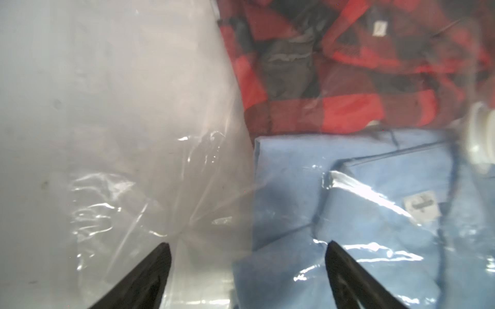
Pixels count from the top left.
(1) Should the hand be moved left or right to match up with the red-and-black checked shirt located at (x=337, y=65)?
Solution: right
(2) To aim the TCP right at the red-and-black checked shirt, is that up or down in the image?
Solution: up
